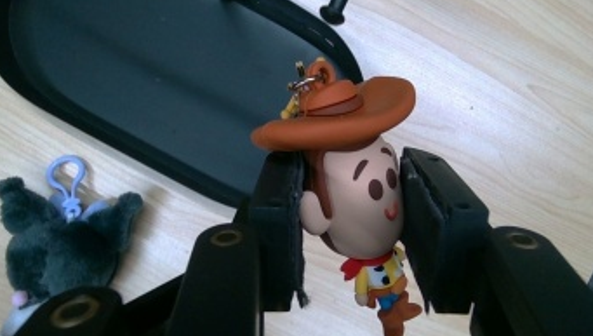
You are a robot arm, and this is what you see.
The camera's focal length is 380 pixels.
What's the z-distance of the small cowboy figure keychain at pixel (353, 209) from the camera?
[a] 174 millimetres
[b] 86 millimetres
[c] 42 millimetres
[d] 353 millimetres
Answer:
b
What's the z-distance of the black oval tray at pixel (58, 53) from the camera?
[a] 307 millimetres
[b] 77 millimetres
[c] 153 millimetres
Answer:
a
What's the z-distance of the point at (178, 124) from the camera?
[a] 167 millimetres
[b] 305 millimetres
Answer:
b
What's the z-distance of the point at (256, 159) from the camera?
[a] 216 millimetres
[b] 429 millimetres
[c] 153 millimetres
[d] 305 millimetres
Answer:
d
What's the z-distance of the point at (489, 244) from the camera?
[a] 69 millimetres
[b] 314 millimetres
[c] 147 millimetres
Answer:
a
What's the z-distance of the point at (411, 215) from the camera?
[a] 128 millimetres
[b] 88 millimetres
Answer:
b
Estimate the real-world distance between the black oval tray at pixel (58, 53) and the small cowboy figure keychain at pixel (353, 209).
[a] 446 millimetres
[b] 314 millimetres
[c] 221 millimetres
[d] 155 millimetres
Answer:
b
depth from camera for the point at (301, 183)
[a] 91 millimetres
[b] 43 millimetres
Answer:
a
